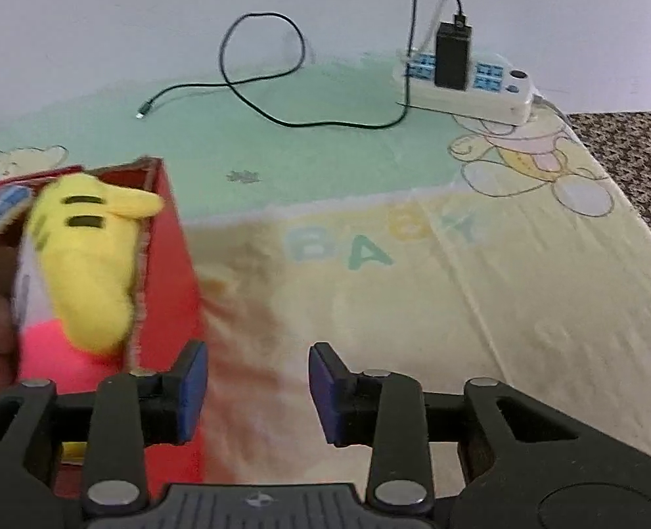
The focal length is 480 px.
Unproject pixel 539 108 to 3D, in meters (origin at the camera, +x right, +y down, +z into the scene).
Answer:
(0.269, -0.185, 0.541)

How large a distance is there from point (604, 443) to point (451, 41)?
488mm

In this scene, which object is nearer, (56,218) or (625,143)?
(56,218)

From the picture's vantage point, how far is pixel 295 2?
576 millimetres

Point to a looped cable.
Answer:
(263, 67)

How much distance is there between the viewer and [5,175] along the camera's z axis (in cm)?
50.3

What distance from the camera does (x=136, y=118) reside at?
57.3cm

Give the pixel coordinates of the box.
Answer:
[174, 277]

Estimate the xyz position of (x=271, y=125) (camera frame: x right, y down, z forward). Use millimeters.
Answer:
(-60, -158, 541)

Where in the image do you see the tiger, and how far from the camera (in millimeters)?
[89,257], 188 millimeters

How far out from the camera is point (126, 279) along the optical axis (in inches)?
8.19

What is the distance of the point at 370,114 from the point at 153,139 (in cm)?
25.7

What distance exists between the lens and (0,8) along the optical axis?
1.597 ft

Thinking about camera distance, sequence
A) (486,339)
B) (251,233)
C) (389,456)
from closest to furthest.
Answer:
(389,456) → (486,339) → (251,233)

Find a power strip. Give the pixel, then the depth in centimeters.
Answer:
(466,87), 51.1 centimeters

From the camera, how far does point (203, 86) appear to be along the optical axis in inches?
24.32

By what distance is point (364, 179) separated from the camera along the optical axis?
0.47 meters

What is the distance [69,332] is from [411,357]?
224mm

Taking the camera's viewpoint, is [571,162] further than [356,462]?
Yes

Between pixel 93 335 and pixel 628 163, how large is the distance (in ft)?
2.61

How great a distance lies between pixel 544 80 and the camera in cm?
71.3
